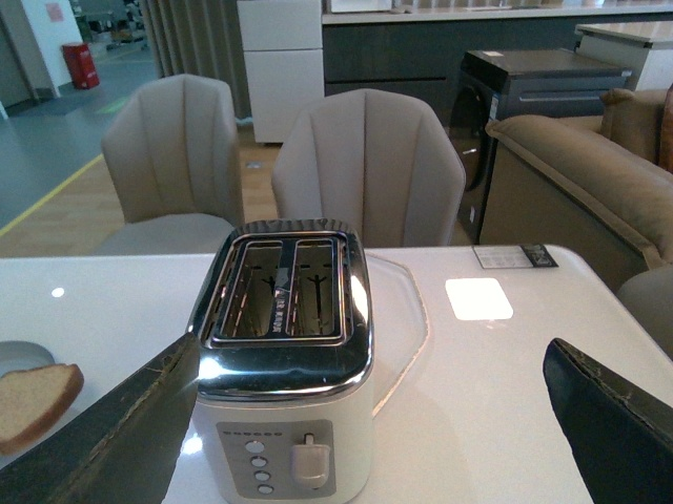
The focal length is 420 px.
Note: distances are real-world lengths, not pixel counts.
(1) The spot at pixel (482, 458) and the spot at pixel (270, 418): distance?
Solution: about 27 centimetres
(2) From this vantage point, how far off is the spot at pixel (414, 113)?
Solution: about 109 centimetres
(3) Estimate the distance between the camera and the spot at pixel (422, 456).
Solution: about 44 centimetres
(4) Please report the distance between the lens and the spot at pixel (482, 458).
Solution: about 44 centimetres
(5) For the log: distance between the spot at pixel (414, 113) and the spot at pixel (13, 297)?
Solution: about 95 centimetres
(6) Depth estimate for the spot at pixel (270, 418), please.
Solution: about 29 centimetres
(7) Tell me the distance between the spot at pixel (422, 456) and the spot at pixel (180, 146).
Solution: about 131 centimetres
